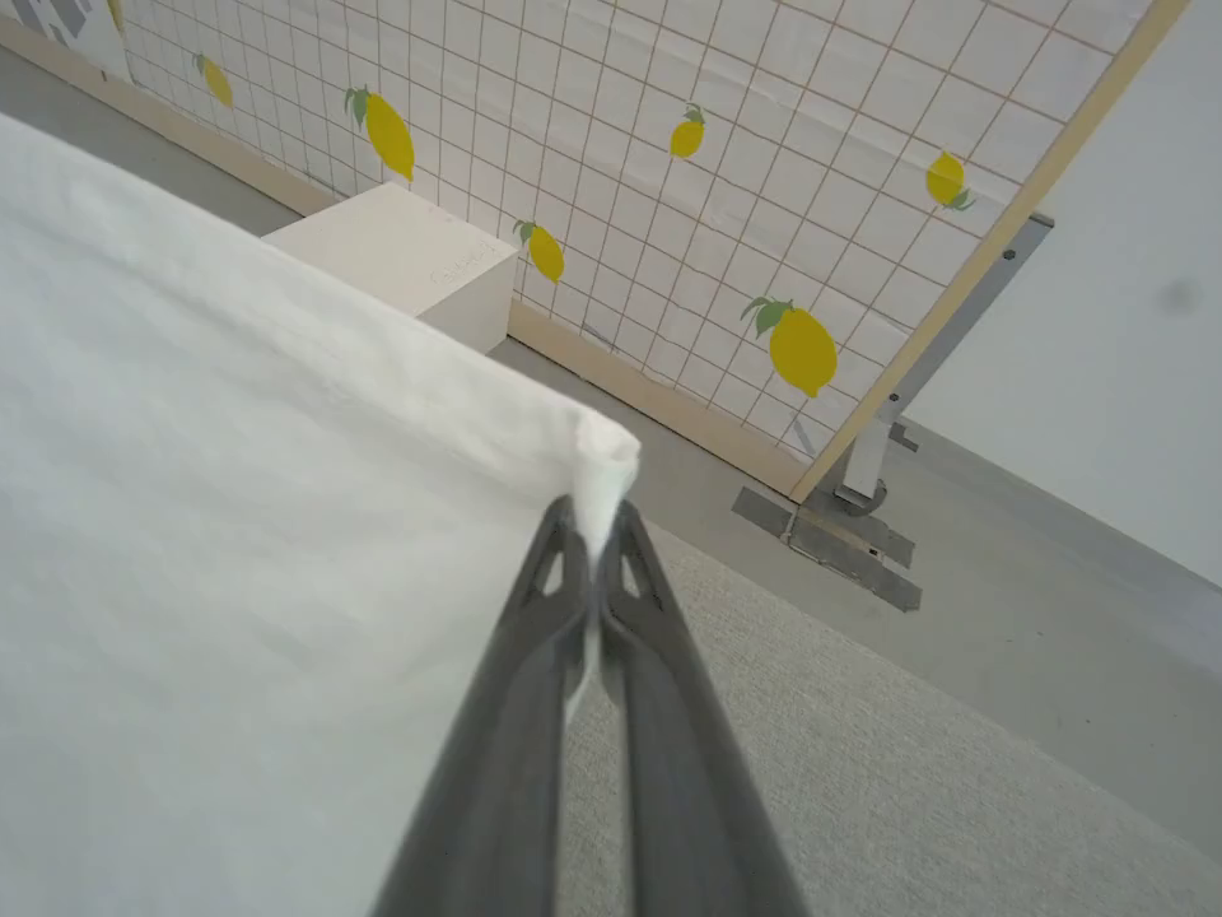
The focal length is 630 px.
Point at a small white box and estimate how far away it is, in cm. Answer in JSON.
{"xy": [382, 240], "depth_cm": 79.3}
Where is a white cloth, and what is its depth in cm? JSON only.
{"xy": [155, 488], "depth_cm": 17.7}
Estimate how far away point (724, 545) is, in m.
0.773
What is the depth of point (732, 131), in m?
0.611
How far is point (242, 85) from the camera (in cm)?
92.3
